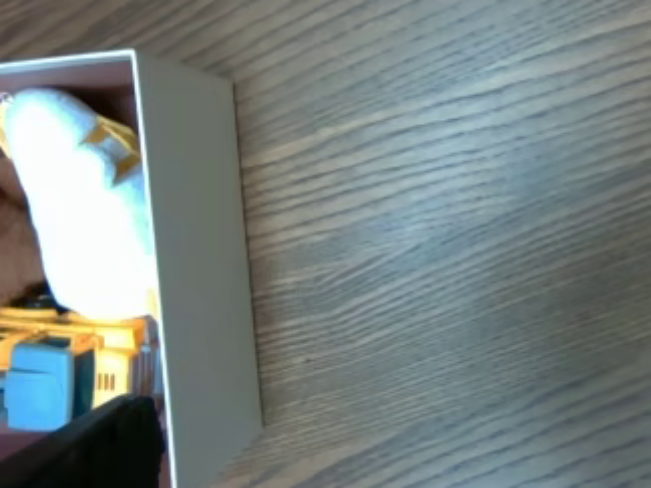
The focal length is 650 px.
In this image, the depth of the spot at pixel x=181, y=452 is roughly 0.289 m.
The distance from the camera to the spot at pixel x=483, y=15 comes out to 0.320 m.
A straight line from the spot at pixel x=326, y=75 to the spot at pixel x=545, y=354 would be 0.187 m long.
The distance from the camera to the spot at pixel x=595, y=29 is 0.304 m.
